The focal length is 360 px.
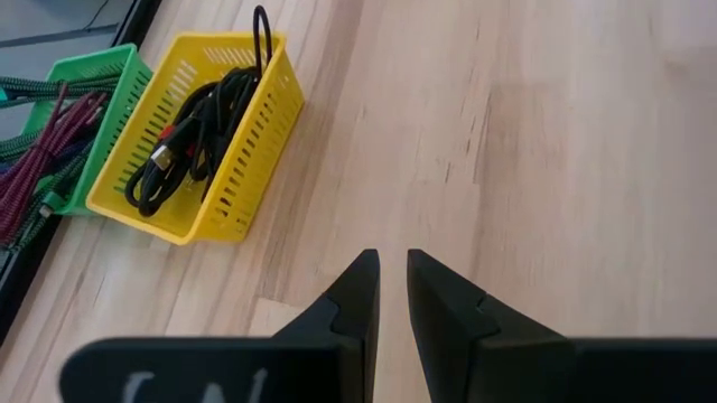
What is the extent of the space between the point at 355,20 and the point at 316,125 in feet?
0.34

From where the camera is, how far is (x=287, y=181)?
0.888 ft

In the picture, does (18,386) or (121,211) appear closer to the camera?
(121,211)

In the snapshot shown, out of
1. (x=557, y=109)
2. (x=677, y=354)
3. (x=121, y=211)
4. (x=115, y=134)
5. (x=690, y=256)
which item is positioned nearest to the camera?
(x=677, y=354)

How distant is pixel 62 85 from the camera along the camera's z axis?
31.6cm

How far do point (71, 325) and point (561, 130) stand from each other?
396 millimetres

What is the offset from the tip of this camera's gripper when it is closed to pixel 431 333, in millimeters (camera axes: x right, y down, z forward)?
(5, 9, -30)

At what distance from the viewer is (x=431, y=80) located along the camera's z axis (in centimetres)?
25.8

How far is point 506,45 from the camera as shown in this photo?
24.6 cm

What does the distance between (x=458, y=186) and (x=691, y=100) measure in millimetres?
131

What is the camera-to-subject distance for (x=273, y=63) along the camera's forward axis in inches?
9.28

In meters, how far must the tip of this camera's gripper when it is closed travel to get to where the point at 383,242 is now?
0.12

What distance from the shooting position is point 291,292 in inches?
9.38

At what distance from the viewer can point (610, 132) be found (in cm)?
20.4

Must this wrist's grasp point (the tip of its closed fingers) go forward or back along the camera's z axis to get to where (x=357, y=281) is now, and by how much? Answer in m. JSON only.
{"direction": "back", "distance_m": 0.027}

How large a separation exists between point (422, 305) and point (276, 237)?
0.19 metres

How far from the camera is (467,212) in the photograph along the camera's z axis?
0.711ft

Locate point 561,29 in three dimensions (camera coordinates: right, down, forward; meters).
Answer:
(0.132, -0.115, 0.236)

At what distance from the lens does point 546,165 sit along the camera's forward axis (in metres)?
0.21

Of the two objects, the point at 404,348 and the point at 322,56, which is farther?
the point at 322,56

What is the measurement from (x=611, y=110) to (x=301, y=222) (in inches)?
8.00

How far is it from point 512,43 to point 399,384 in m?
0.23

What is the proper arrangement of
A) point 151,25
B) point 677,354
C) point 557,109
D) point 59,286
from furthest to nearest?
point 151,25 > point 59,286 > point 557,109 > point 677,354

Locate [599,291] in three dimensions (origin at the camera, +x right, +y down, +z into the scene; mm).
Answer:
(119, 43, 180)

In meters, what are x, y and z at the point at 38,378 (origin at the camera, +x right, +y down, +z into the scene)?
(-0.259, 0.140, 0.289)

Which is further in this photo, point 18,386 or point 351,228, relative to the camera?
point 18,386

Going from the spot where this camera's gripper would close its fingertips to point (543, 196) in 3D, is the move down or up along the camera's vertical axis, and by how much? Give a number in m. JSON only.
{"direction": "up", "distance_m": 0.024}
